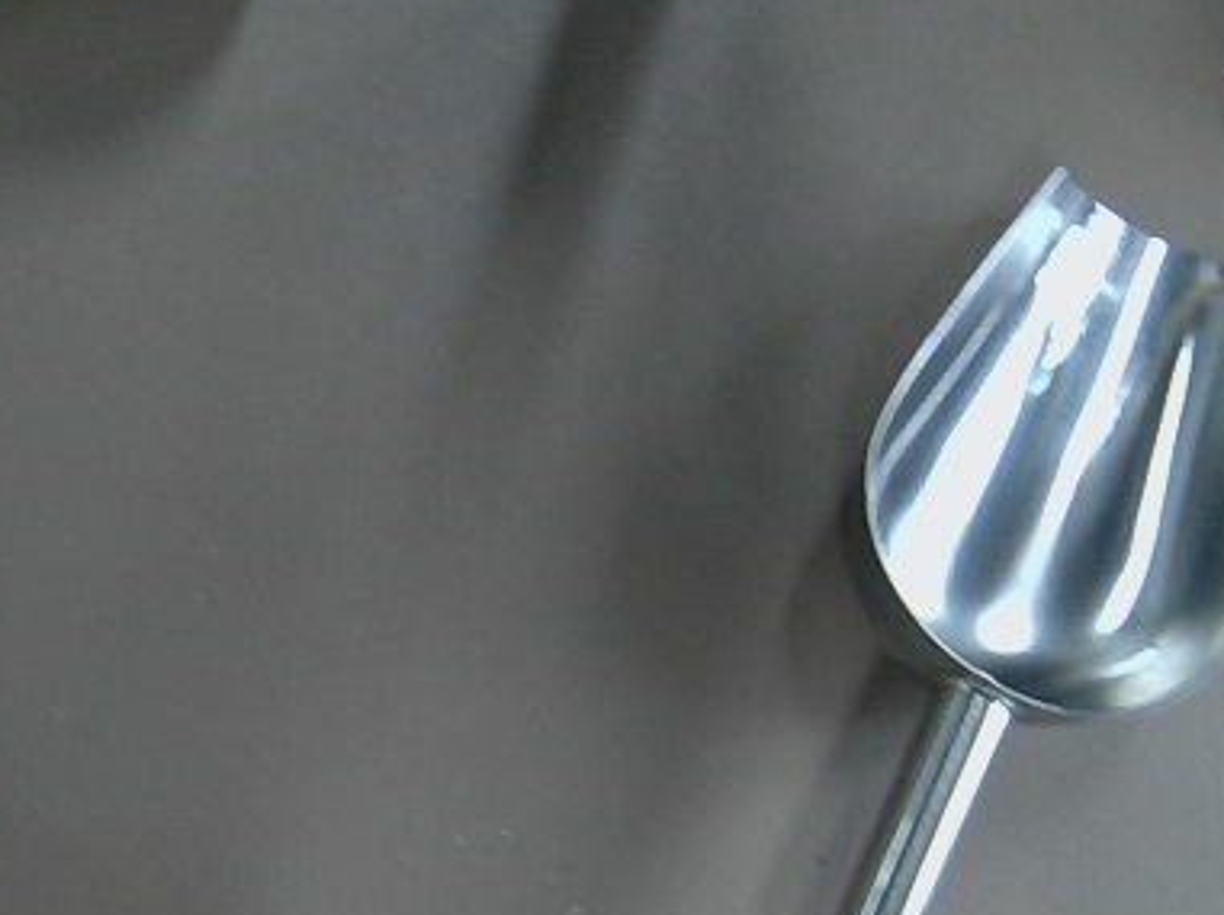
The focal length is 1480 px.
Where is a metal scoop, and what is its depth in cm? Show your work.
Position in the image: (1071, 454)
Endpoints: (885, 617), (1205, 670)
Apparent span = √((1205 - 885)² + (670 - 617)²) = 324 px
Actual span ≈ 7.6 cm
Distance from the camera = focal length × actual span / apparent span = 1480 × 7.6 / 324 = 34.7 cm
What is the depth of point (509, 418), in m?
0.37
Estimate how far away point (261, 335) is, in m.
0.37
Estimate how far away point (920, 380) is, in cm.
34.7
